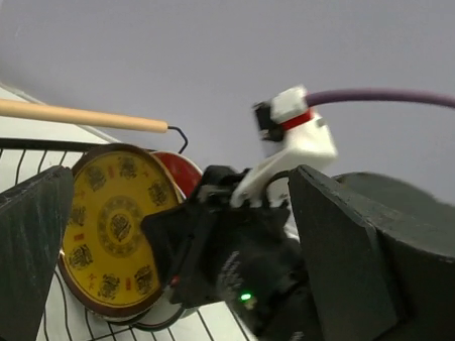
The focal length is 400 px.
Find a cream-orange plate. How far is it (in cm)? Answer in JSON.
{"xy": [107, 266], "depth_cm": 40.8}
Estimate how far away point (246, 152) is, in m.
0.848
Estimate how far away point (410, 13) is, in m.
0.682
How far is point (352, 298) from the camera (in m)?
0.095
